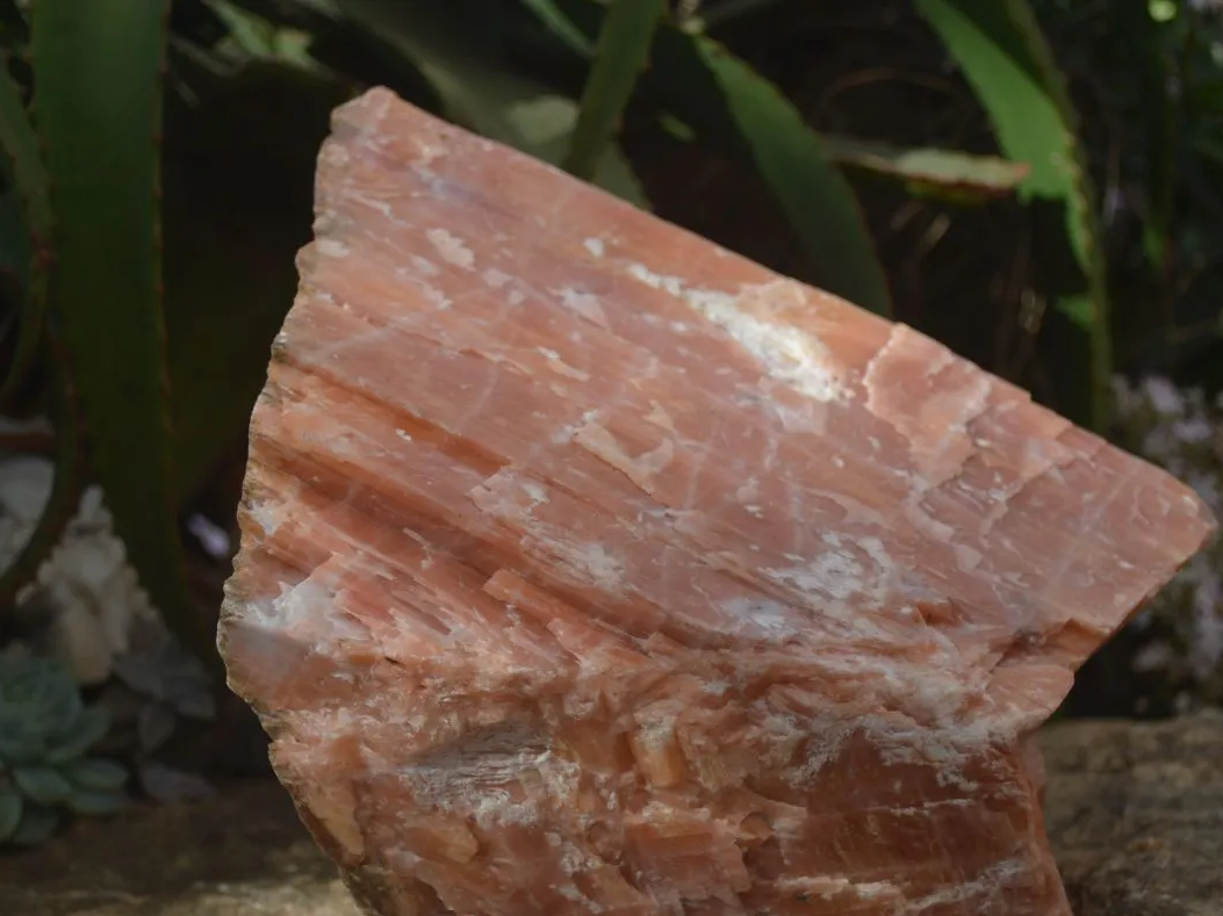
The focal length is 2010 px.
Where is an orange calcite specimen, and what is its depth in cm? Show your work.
Pixel: (657, 582)
Edges: (277, 368), (1070, 915)
Apparent span = √((1070 − 277)² + (915 − 368)²) = 963 px
Actual span ≈ 22.6 cm
Depth = focal length × actual span / apparent span = 2010 × 22.6 / 963 = 47.2 cm
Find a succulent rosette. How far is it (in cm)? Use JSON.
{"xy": [4, 750], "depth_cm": 58.0}
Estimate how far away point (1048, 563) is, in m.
0.493
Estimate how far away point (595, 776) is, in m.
0.459
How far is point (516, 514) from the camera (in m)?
0.469
